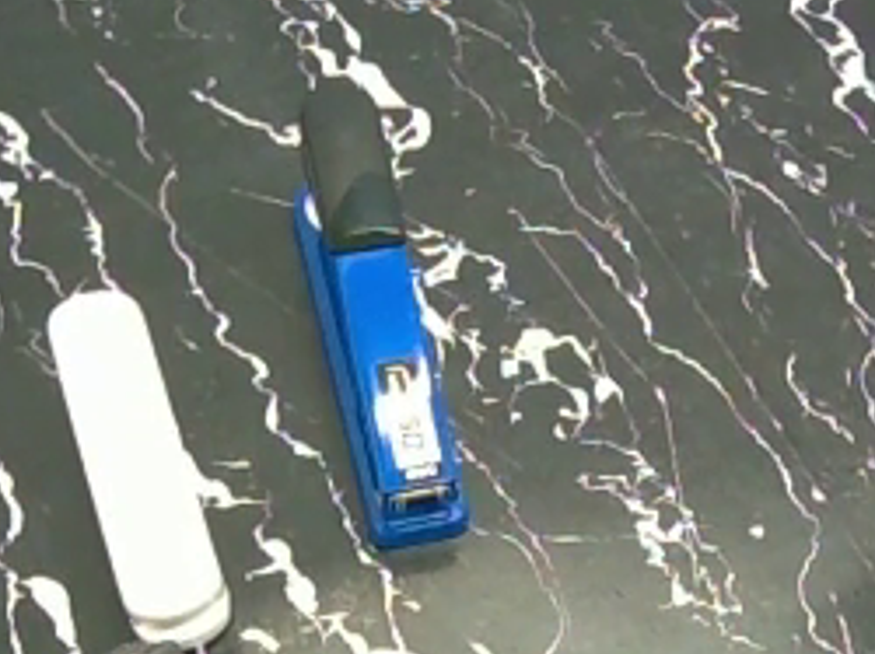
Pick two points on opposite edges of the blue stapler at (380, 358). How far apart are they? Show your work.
Physical size ≈ 16.2 cm
Edges: (318, 88), (423, 541)
Size in pixels = sqrt((423 - 318)^2 + (541 - 88)^2) = 465 px
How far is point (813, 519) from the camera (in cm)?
47.1
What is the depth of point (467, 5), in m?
0.563
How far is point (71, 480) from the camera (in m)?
0.444
